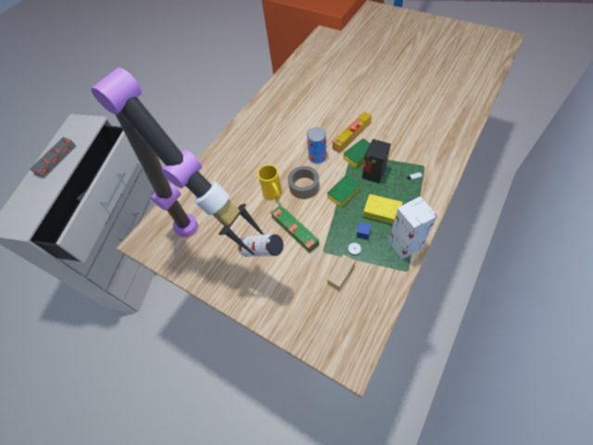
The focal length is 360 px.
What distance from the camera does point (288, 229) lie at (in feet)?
3.68

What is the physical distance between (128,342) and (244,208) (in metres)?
1.36

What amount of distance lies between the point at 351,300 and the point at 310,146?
532 mm

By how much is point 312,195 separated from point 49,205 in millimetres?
948

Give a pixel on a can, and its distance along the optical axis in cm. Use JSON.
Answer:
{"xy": [316, 145], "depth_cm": 120.7}

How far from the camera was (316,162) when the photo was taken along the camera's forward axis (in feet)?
4.21

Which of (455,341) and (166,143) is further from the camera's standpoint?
(455,341)

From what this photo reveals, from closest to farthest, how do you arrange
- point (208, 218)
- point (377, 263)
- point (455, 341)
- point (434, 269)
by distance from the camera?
1. point (377, 263)
2. point (208, 218)
3. point (455, 341)
4. point (434, 269)

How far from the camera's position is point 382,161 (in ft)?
3.71

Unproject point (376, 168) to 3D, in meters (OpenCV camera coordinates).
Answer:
(0.260, -0.176, 1.166)

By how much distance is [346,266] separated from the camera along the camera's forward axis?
3.419 ft

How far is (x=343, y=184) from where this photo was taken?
47.11 inches

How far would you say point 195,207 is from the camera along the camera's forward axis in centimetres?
123.7

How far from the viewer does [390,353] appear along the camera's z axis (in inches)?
66.80

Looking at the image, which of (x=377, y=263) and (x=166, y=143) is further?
(x=377, y=263)

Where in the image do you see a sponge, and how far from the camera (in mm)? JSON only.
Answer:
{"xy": [343, 191], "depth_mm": 1183}

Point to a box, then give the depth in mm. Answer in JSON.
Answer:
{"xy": [295, 228], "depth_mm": 1118}

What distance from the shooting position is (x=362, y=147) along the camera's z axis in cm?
127.3

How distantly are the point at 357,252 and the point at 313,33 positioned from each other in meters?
1.17

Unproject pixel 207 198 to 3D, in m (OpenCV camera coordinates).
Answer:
(-0.197, -0.052, 0.792)
